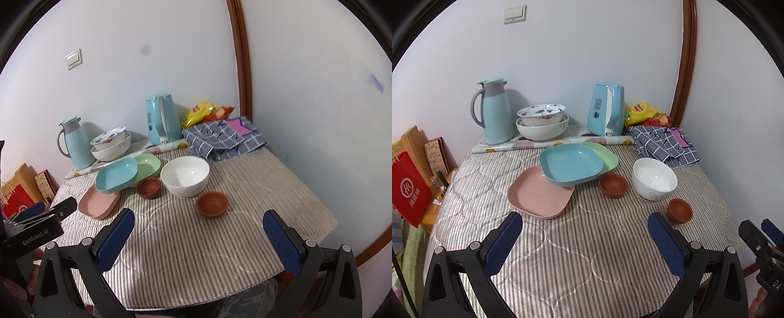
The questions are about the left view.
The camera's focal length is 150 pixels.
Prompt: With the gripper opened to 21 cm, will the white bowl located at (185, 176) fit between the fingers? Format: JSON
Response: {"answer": true}

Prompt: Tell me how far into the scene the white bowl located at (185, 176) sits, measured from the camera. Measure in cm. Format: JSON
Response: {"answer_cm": 41.0}

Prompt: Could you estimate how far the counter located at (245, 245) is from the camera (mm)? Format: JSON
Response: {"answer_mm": 255}

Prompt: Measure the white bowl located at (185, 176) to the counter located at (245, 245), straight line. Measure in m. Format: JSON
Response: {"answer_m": 0.236}

